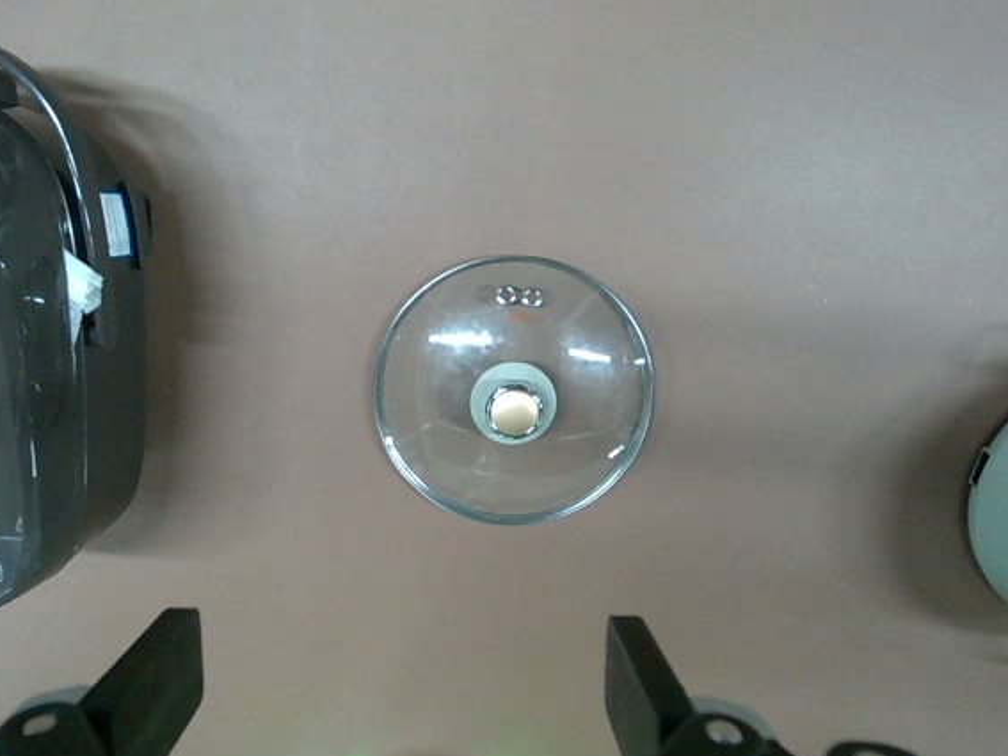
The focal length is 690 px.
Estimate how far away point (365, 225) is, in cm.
57.1
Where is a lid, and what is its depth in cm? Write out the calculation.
Location: (516, 365)
Edges: (376, 390), (651, 390)
Size in the image = 651 − 376 = 275 px
Physical size ≈ 23.8 cm
Distance from the camera = focal length × physical size / size in the image = 690 × 23.8 / 275 = 59.7 cm
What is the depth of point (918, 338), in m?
0.578
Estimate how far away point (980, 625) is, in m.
0.639
